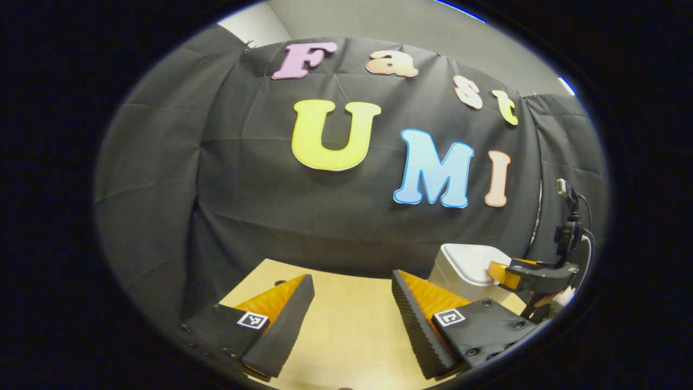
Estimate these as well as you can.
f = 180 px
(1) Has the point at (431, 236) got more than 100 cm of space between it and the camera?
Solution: no
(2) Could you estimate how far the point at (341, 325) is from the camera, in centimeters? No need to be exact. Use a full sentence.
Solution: Relative to the camera, the point at (341, 325) sits at a depth of 41 cm.
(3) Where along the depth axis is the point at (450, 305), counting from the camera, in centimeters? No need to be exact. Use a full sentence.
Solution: In this image, the depth of the point at (450, 305) is roughly 7 cm.
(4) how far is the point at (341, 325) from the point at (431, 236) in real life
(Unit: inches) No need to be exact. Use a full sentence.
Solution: In the real scene, the point at (431, 236) and the point at (341, 325) are separated by 20 in, point to point.
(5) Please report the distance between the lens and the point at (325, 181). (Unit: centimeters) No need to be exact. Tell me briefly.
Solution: The point at (325, 181) sits 63 cm from the camera.
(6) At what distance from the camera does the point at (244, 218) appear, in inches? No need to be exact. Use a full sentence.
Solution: The distance from the camera to the point at (244, 218) is 25 in.
